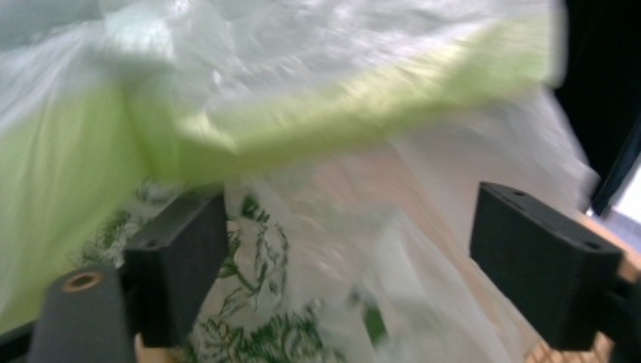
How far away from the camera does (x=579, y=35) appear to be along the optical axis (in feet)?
3.714

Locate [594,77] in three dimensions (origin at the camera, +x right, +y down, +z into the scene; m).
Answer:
(0.950, -0.357, 1.127)

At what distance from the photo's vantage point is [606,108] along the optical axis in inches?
44.07

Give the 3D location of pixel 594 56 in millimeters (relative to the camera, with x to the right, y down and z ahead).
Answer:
(938, -424, 1113)

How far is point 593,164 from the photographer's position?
3.938 feet

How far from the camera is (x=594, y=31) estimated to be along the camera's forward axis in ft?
3.598

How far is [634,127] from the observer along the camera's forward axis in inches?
42.44

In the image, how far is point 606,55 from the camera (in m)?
1.084

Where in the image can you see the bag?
[303, 227]

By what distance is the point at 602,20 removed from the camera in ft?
3.531

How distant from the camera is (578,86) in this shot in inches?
46.21
